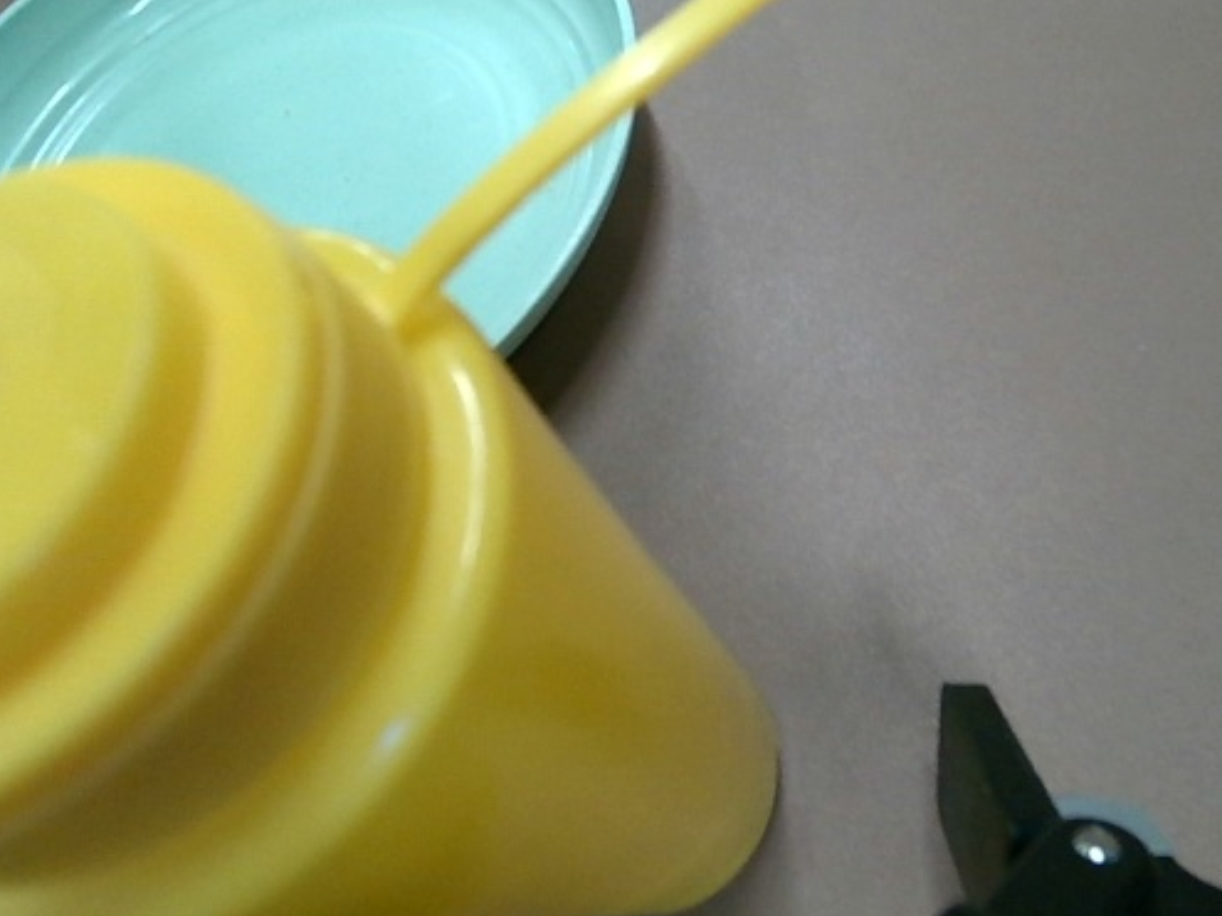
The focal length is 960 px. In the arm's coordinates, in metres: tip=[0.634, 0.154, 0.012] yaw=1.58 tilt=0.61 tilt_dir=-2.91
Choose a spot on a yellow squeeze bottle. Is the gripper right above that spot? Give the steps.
Yellow squeeze bottle: at (312, 660)
Spot straight below the gripper: (669, 704)
Error right in the picture ≈ 0.009 m (measured parallel to the ground, though from here the point appears left of the landing spot)
Error up in the picture ≈ -0.013 m (measured parallel to the ground, though from here the point appears above the landing spot)
Picture right, in the arm's axes = (cos(yaw), sin(yaw)) = (cos(1.58), sin(1.58)) = (-0.009, 1.000)
Picture up, in the arm's axes = (-sin(yaw), cos(yaw)) = (-1.000, -0.009)
Move = error right * picture right + error up * picture up = 0.009 * (-0.009, 1.000) + (-0.013) * (-1.000, -0.009) = (0.013, 0.009) m
Goal = tip + move = (0.634, 0.154) + (0.013, 0.009) = (0.647, 0.163) m
Distance to move = sqrt(0.013^2 + 0.009^2) = 0.016 m
Lined up (within 0.02 m)? 0.016 < 0.02, so yes
